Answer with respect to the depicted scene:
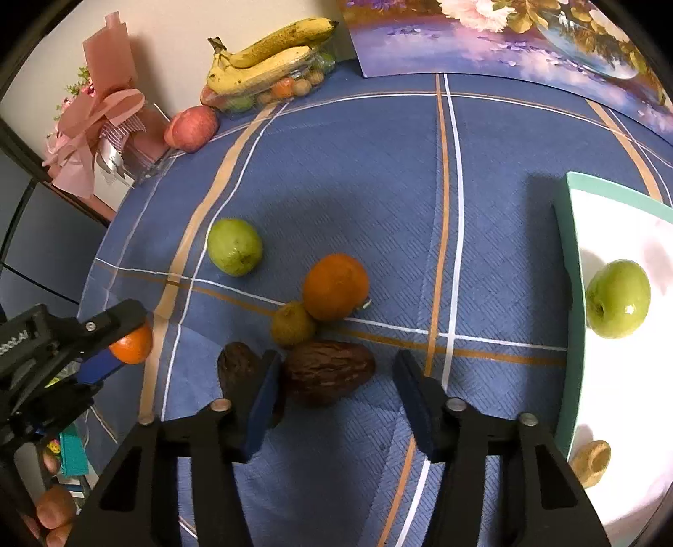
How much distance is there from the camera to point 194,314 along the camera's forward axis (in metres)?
0.19

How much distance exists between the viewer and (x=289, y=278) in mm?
170

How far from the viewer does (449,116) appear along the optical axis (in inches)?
6.67

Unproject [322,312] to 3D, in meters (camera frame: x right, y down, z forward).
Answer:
(-0.006, 0.012, 0.130)

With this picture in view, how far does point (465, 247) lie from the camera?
13.6 cm

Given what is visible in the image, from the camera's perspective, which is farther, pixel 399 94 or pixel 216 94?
pixel 216 94

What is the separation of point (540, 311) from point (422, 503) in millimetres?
122

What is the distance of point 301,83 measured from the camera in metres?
0.25

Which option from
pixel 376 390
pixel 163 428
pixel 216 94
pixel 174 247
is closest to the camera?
pixel 163 428

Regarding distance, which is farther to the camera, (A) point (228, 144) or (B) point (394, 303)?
(A) point (228, 144)

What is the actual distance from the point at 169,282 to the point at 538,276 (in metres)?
0.30

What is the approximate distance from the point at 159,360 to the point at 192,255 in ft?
0.35

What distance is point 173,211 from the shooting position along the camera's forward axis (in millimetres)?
273

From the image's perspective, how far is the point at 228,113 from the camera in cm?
31.3

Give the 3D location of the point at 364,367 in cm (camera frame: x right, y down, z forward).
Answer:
(1.4, 3.8, 12.0)

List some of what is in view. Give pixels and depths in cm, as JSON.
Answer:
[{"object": "brown fruit", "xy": [328, 373], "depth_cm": 11.5}]

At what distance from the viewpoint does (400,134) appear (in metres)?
0.18

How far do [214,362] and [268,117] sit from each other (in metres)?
0.29
